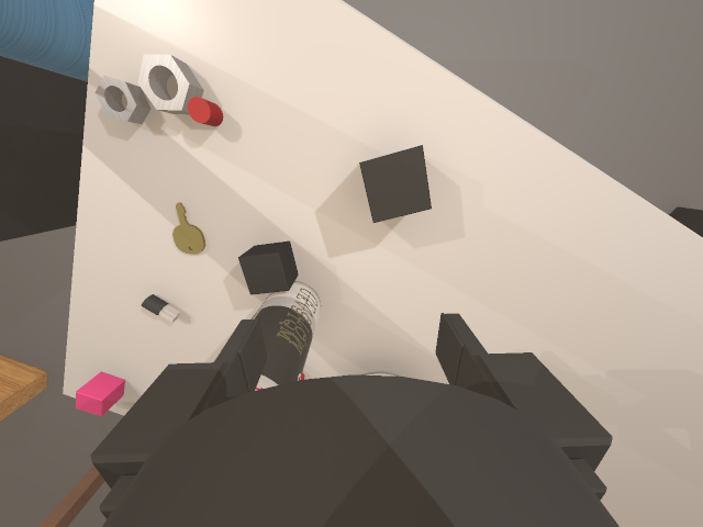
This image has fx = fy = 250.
Range to the key seen at x=187, y=234 (meters)? Format: JSON
=> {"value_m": 0.226}
How far is the cap seen at x=204, y=111 away from the nut seen at x=159, y=78 (meters)? Format: JSON
=> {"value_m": 0.043}
Say the depth of the block seen at x=397, y=183. [meters] Format: JSON
=> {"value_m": 0.165}
